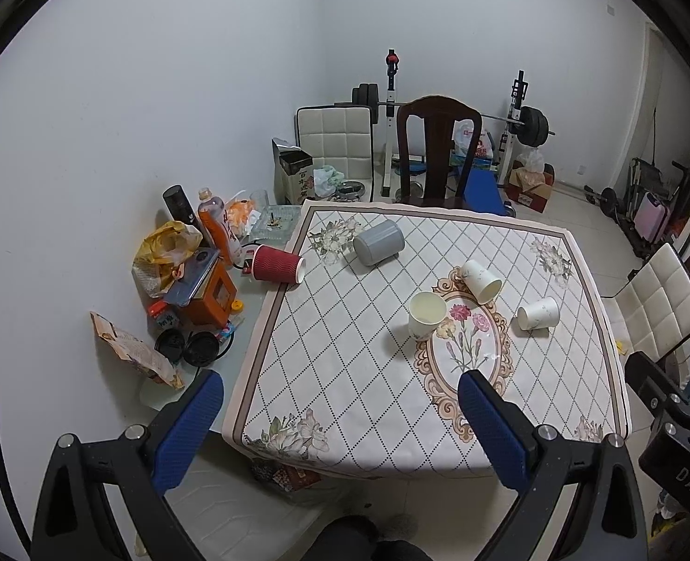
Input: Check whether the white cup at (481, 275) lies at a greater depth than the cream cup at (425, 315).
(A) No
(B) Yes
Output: (B)
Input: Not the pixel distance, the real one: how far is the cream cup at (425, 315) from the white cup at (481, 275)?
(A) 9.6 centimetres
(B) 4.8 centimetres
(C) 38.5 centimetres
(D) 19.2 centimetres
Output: (D)
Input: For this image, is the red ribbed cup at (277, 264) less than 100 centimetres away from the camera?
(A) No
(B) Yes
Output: (B)
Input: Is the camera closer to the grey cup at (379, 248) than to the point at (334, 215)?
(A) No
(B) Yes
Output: (B)
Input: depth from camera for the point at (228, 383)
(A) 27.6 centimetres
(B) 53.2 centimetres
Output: (B)
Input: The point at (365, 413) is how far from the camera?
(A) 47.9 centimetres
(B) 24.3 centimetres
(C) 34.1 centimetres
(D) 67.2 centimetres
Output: (A)
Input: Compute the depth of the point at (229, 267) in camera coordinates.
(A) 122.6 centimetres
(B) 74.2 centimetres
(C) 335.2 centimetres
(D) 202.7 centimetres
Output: (B)
